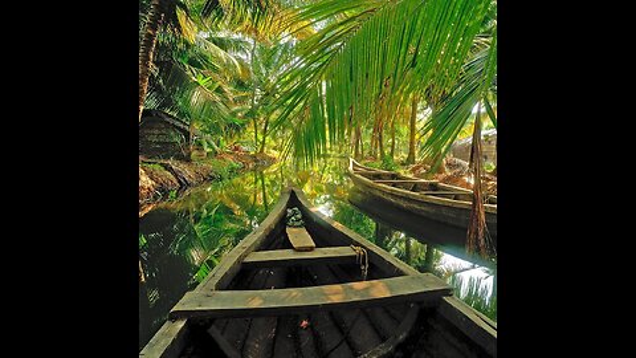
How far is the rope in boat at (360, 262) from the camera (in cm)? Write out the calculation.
Endpoints: (353, 245), (365, 280)
Actual size: about 30.7 cm
Size in the image = sqrt((365 - 353)^2 + (280 - 245)^2) = 37 px
Focal length: about 340 px
Depth = focal length * actual size / size in the image = 340 * 30.7 / 37 = 282.1 cm
